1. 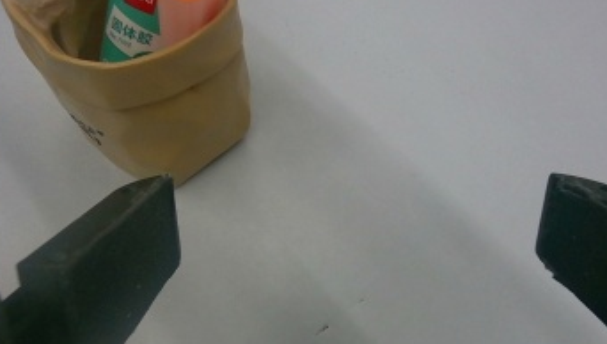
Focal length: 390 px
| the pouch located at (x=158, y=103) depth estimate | 12.6 centimetres. |
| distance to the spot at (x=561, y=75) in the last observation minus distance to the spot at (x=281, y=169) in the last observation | 4.0 centimetres. |
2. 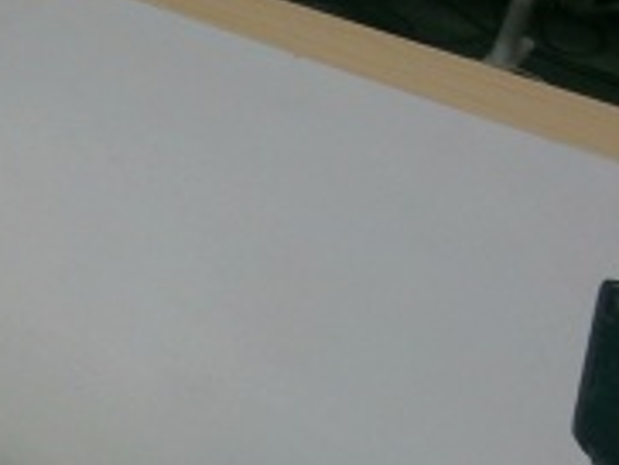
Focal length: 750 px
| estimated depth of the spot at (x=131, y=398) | 25.9 centimetres. |
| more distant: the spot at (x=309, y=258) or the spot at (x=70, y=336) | The spot at (x=309, y=258). |
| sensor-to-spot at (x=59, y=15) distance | 45.6 centimetres. |
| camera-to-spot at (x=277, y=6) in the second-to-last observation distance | 23.9 centimetres. |
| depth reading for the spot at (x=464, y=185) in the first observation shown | 18.2 centimetres. |
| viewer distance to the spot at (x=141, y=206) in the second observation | 33.4 centimetres. |
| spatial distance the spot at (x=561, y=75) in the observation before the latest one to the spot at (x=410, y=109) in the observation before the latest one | 10.2 centimetres. |
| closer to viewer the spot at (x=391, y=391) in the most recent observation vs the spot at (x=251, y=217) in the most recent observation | The spot at (x=391, y=391) in the most recent observation. |
